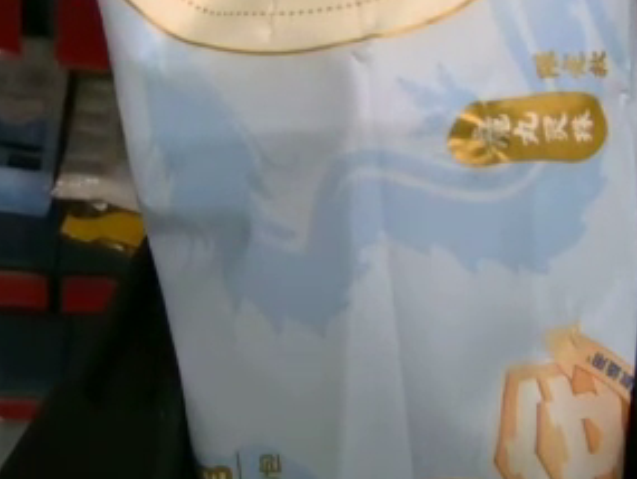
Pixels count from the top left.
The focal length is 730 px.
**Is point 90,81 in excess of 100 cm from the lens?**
no

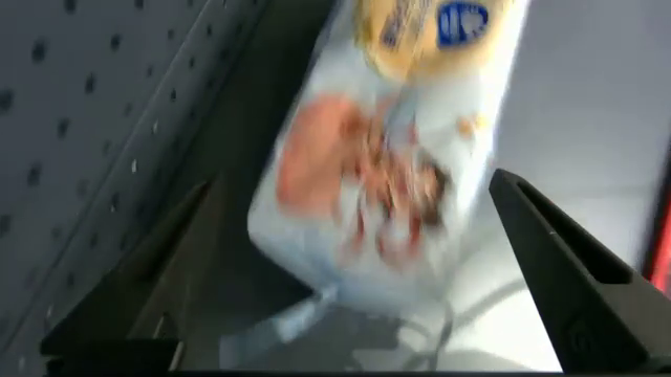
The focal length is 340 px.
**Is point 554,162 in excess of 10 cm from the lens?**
yes

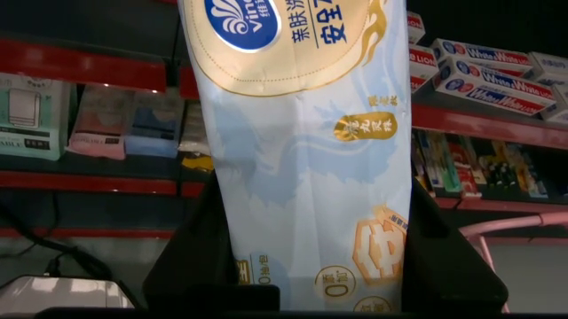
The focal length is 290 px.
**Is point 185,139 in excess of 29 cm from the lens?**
yes

